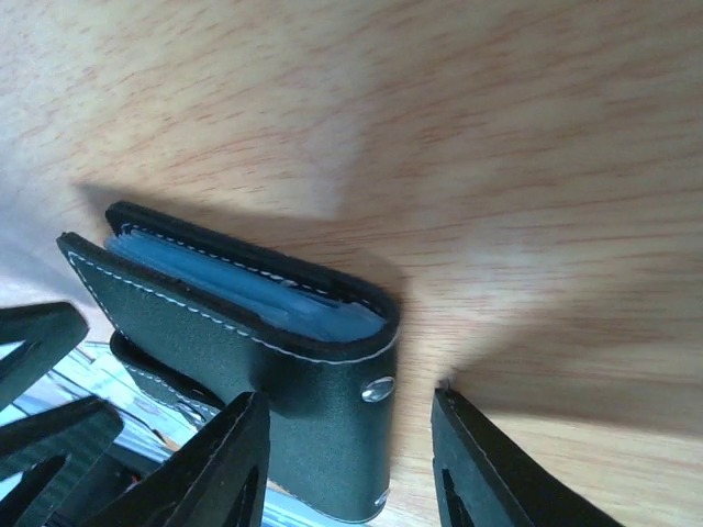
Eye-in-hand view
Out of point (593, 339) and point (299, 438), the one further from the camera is point (299, 438).
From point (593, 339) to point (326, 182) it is 1.8 inches.
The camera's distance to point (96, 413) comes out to 4.7 inches.
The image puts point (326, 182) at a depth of 2.6 inches.
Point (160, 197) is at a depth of 3.5 inches.
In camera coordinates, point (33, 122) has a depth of 3.5 inches.
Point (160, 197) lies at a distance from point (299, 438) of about 2.5 inches.
